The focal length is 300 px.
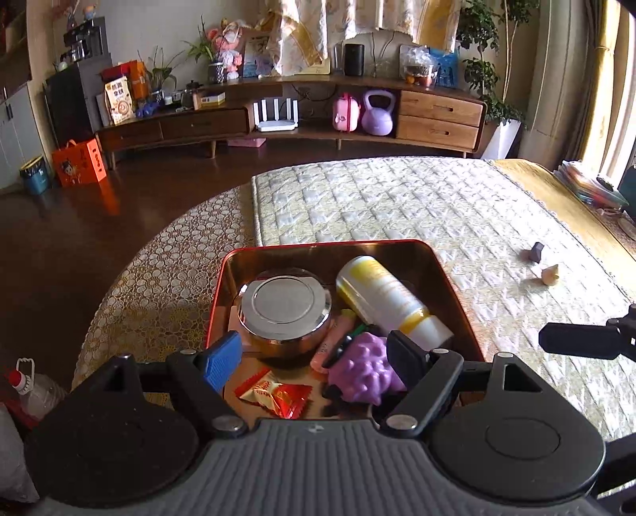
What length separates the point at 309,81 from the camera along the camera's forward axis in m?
1.396

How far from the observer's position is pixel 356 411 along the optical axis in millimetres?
190

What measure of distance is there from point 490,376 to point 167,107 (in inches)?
81.23

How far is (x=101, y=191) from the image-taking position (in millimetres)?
1520

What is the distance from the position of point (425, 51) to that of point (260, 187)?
1577mm

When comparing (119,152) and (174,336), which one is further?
(119,152)

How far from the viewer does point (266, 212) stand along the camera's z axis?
0.387 m

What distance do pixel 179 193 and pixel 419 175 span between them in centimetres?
131.4

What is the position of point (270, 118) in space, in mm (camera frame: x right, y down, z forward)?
(-270, -894, 1643)

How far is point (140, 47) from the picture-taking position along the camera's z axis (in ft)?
4.526

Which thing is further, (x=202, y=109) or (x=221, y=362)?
(x=202, y=109)

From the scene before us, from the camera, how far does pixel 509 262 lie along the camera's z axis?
0.325 m

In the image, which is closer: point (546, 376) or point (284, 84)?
point (546, 376)

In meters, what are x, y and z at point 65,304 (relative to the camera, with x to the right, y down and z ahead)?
(-1.015, 0.159, 0.893)

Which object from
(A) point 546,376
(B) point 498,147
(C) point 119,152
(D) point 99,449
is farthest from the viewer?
(C) point 119,152

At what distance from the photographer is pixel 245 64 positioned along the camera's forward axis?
4.949 ft

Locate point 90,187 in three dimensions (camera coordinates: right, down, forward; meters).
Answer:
(-1.551, -0.542, 1.586)

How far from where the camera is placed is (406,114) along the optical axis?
1412 millimetres

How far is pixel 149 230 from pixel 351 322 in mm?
1262

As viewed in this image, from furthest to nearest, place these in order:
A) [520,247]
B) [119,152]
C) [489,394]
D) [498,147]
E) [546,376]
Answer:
1. [119,152]
2. [498,147]
3. [520,247]
4. [546,376]
5. [489,394]

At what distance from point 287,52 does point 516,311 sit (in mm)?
1741

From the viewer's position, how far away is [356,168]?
473 millimetres

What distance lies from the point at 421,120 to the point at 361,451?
1700 millimetres
